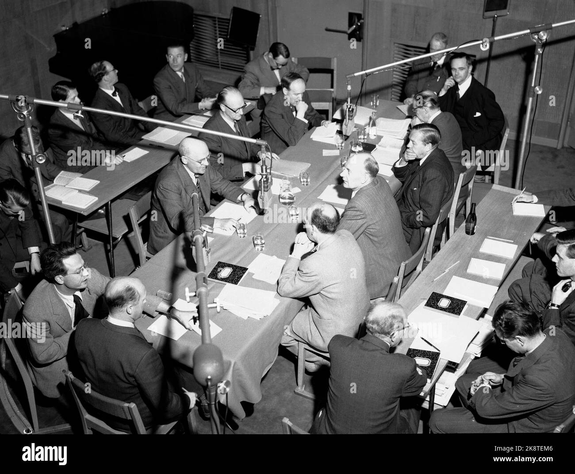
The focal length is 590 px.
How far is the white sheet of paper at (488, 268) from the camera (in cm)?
445.3
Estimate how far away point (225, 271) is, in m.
4.352
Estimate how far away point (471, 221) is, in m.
4.836
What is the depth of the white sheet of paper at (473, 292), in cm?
421.1
